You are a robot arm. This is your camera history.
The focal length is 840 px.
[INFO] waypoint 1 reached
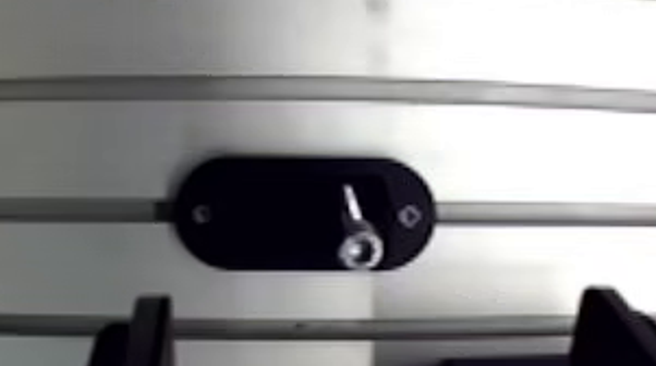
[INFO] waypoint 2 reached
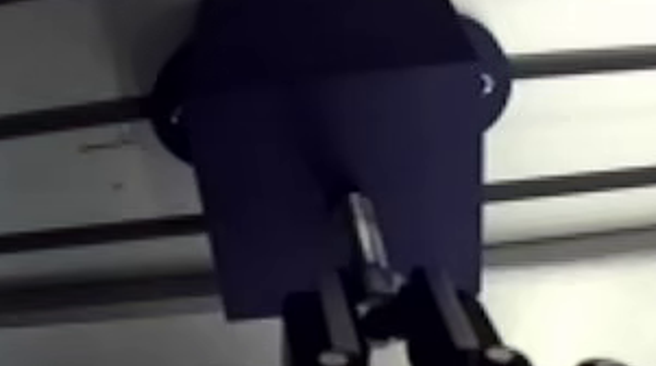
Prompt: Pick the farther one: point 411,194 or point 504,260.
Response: Point 504,260.

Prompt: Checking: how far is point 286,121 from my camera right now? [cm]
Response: 20.6 cm.

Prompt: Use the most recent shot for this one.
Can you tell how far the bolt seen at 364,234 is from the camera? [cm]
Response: 19.7 cm.

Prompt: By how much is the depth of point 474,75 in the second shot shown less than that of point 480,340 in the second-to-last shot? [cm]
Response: 15.4 cm.

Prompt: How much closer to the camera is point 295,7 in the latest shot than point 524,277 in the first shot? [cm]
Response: 11.5 cm.

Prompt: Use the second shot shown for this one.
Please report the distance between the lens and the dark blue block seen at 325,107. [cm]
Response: 20.4 cm.

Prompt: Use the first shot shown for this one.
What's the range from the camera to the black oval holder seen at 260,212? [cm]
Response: 32.9 cm.

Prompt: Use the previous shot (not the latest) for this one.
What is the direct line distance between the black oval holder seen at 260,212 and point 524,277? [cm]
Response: 11.8 cm.

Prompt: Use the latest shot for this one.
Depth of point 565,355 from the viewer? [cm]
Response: 34.1 cm.

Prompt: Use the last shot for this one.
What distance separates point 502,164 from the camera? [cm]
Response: 29.9 cm.

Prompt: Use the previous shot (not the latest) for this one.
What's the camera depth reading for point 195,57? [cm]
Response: 33.0 cm.

